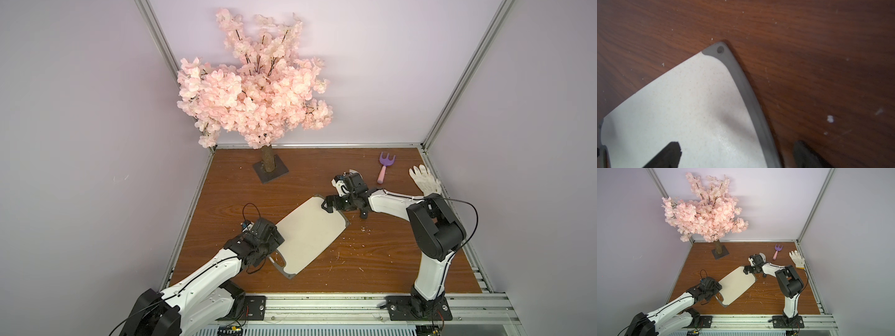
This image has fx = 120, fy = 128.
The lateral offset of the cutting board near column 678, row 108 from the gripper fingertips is 7.1 cm left.
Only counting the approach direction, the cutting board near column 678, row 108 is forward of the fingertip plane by 5.8 cm.
